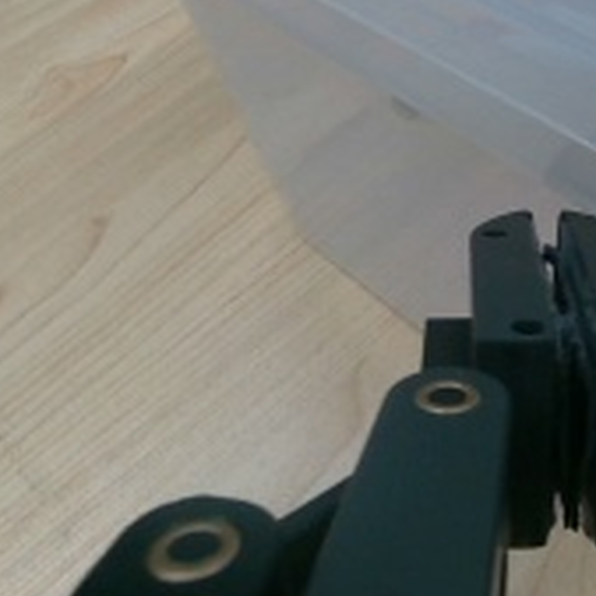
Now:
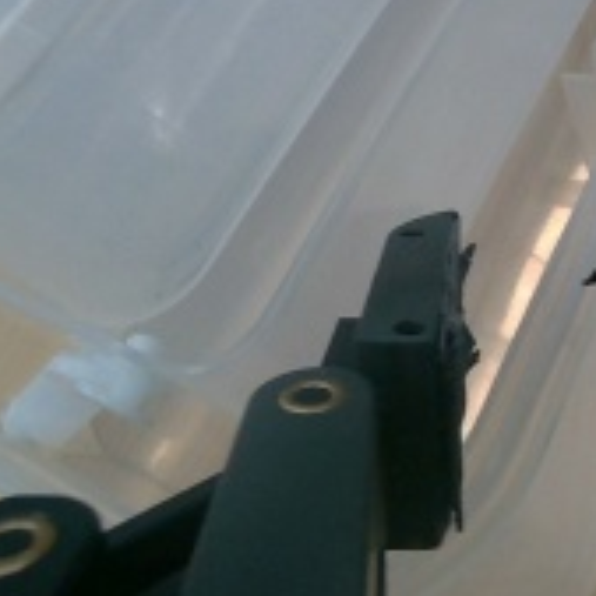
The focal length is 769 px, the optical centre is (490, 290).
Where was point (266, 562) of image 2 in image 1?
on the gripper
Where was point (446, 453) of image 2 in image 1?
on the gripper
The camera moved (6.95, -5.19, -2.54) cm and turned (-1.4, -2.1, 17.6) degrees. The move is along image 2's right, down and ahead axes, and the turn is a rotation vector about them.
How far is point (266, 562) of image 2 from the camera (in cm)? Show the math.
In image 1: it moves with the camera, so can't triangulate
Estimated depth ≈ 5.3 cm
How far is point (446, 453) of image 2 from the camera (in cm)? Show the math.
In image 1: it moves with the camera, so can't triangulate
Estimated depth ≈ 8.2 cm
